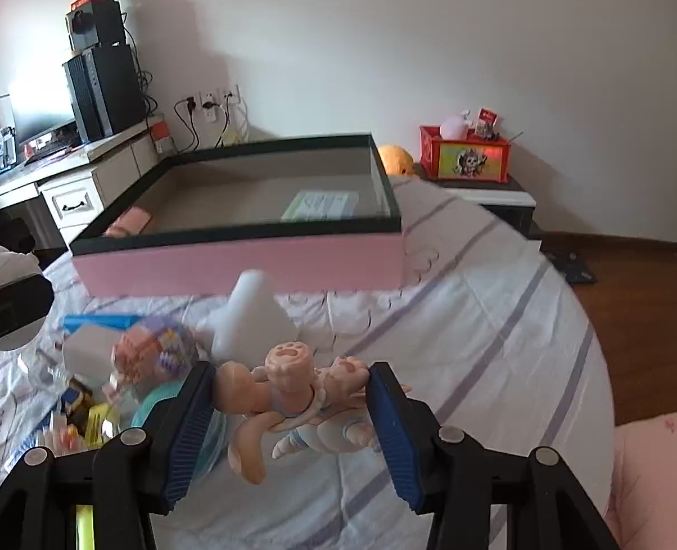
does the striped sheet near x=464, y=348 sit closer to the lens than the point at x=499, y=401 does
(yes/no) no
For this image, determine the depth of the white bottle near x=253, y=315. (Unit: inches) Looks like 7.0 in.
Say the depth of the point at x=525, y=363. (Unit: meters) I'd say 0.188 m.
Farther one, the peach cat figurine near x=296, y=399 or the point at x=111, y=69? The point at x=111, y=69.
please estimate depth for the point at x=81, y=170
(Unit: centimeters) Its depth is about 87.9 cm.
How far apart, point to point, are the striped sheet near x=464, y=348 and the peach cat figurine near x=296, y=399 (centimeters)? Roughly 14.0 cm in a straight line.
